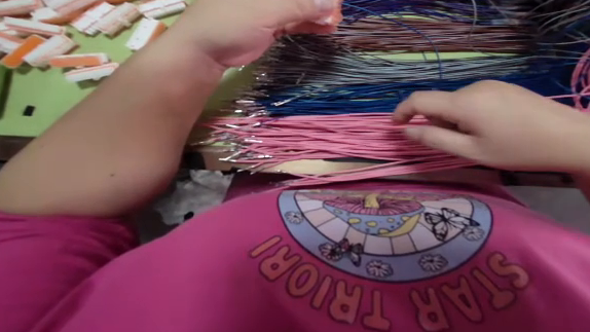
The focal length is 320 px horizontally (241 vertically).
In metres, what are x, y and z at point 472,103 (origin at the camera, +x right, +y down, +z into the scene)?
(0.108, -0.049, 0.181)

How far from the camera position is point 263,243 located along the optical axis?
203 mm

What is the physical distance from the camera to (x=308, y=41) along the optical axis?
0.287m

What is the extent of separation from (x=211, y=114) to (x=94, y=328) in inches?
7.71

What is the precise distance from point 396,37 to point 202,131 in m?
0.225

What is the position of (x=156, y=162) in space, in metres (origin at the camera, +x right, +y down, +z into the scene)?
(-0.106, -0.006, 0.267)

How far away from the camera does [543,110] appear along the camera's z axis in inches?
6.69

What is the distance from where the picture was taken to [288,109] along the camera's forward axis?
289 millimetres

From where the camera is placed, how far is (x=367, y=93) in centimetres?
29.8

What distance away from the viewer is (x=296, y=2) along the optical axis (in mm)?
181

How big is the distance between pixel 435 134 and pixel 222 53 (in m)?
0.162

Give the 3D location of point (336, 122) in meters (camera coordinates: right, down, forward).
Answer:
(0.039, -0.052, 0.289)

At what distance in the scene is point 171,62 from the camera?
201mm

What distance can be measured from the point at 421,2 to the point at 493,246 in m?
0.295

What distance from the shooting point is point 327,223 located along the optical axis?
21.1 centimetres

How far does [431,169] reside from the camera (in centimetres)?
29.2
